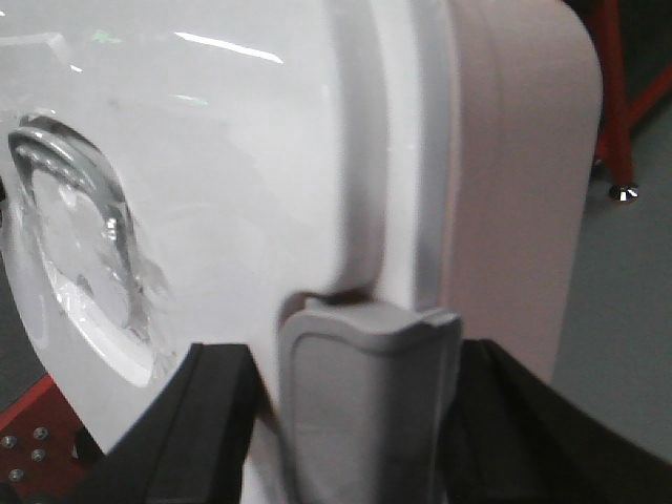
excess range of the spot at pixel (54, 305) relative to the spot at pixel (519, 48)	172 mm
excess range of the spot at pixel (568, 102) relative to the spot at pixel (419, 347)	30 mm
depth to the spot at pixel (243, 383)	100 mm
camera depth of the spot at pixel (467, 277)	110 mm
3D dist the spot at pixel (326, 272) to the spot at pixel (467, 277)	32 mm
line length the spot at pixel (519, 48) to the spot at pixel (54, 305)	262 mm
the spot at pixel (326, 272) camera distance	100 mm
